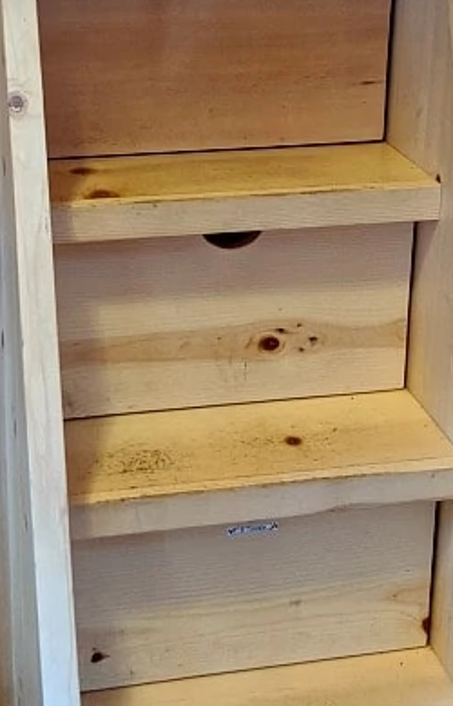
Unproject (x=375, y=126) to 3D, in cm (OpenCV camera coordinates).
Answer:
(17, -26, 153)

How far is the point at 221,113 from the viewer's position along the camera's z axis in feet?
4.84

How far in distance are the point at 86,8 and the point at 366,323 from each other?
1.52 ft

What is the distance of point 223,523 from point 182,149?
41 centimetres

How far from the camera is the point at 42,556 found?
1.23 meters

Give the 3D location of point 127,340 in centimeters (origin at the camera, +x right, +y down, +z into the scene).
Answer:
(-10, -1, 145)

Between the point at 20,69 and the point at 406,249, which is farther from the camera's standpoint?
the point at 406,249

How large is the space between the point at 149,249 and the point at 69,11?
0.26m

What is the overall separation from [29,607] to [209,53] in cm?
60

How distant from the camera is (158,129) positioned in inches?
57.7

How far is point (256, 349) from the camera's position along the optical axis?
149 centimetres

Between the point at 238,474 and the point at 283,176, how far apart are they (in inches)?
12.1

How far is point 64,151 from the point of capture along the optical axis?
145 cm

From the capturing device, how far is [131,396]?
148 cm

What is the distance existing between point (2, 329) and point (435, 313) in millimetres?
495

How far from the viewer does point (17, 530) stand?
1.52 meters

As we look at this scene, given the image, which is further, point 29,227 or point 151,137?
point 151,137

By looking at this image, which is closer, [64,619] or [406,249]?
[64,619]

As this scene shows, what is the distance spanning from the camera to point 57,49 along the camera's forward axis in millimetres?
1394

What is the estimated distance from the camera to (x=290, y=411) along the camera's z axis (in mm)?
1504

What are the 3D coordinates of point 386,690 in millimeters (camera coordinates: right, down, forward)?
(169, 351, 1483)
